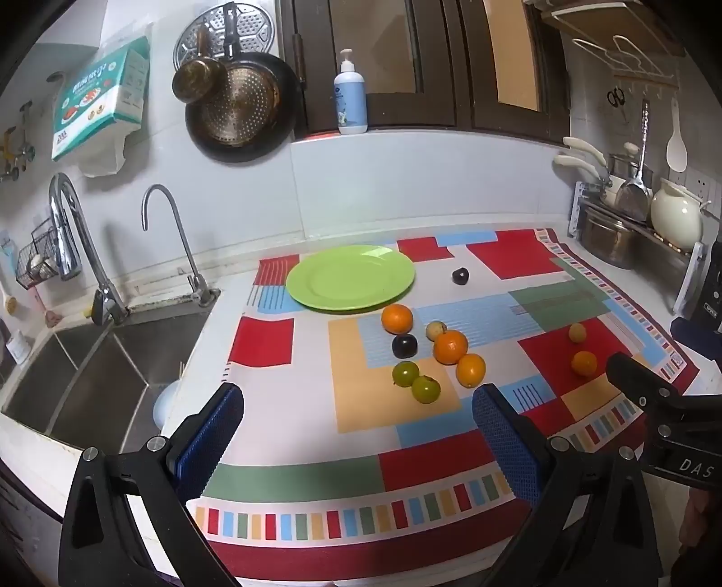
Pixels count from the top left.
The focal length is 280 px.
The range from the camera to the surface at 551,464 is 5 centimeters.
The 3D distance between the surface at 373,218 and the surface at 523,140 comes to 43 centimeters.
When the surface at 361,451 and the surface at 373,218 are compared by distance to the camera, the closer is the surface at 361,451.
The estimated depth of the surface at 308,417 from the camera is 27 centimeters.
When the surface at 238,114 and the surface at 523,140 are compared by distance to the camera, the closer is the surface at 238,114.
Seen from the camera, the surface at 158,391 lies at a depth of 55 centimeters.
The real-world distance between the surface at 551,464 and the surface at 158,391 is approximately 77 centimeters.
